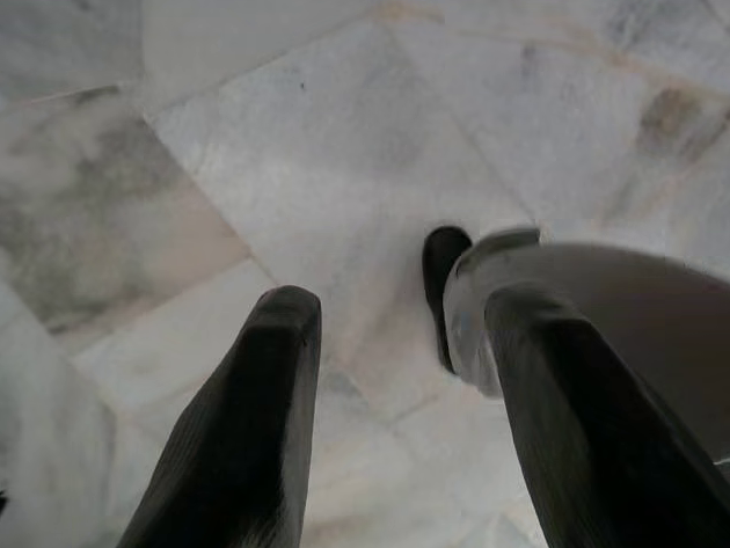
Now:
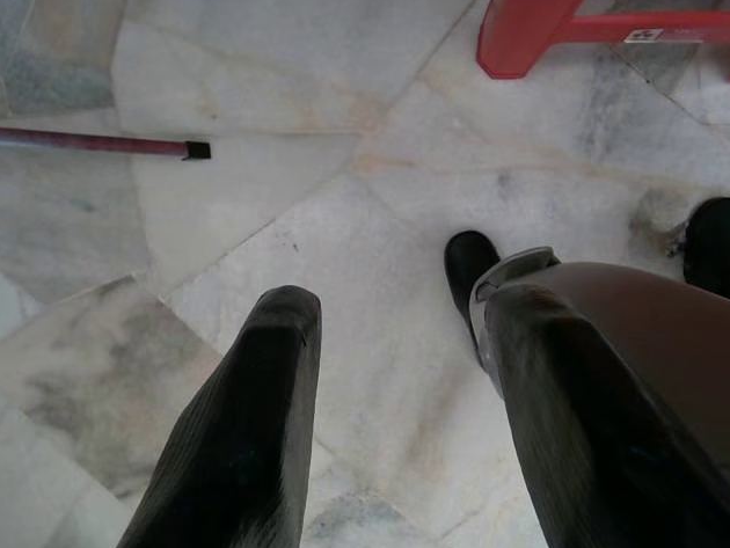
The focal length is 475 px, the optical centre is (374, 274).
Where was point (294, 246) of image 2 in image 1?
[302, 85]
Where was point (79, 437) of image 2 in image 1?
[19, 258]
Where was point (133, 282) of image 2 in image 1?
[118, 93]
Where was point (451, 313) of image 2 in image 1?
[448, 182]
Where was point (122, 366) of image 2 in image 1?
[86, 185]
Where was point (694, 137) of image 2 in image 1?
[720, 43]
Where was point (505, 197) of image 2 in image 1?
[527, 71]
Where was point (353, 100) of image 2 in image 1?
out of view
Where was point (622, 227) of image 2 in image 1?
[634, 121]
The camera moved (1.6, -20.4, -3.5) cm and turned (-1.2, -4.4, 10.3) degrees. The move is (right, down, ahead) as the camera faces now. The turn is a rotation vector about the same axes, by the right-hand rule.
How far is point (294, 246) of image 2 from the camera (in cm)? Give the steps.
In image 1: (302, 85)
Lens distortion: small
With the camera's turn undone = (302, 85) rotated by (1.2, 4.4, -10.3) degrees = (305, 88)
Shift in y = 88 − 246 = -158 px
Pixels from centre = 88 − 274 = -186 px
Depth = (focal length × move down − pixels from centre × move ahead) ÷ shift = (475 × (-20.4) − (-186) × (-3.5)) ÷ (-158) = (-9690 − 651) ÷ (-158) = -10341 ÷ (-158) = 65.4 cm
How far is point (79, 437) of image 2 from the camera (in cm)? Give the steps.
In image 1: (19, 258)
Lens distortion: small
With the camera's turn undone = (19, 258) rotated by (1.2, 4.4, -10.3) degrees = (75, 306)
Shift in y = 306 − 437 = -131 px
Pixels from centre = 306 − 274 = 32 px
Depth = (focal length × move down − pixels from centre × move ahead) ÷ shift = (475 × (-20.4) − 32 × (-3.5)) ÷ (-131) = (-9690 − (-112)) ÷ (-131) = -9578 ÷ (-131) = 73.1 cm
